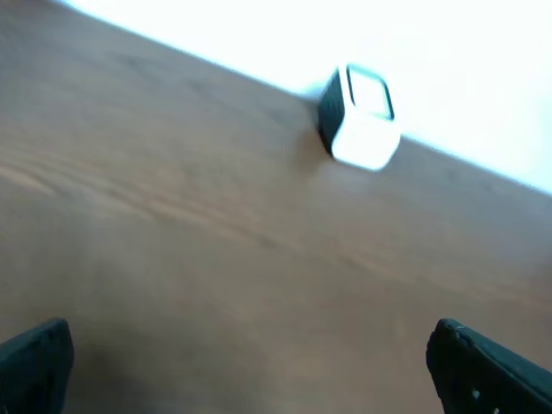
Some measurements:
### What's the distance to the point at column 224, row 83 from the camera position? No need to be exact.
~0.51 m

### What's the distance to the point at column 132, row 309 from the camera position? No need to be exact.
~0.23 m

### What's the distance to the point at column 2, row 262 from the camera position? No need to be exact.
~0.21 m

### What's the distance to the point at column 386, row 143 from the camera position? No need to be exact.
~0.49 m

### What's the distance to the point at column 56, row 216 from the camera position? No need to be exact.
~0.25 m

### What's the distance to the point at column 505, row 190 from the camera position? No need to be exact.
~0.71 m

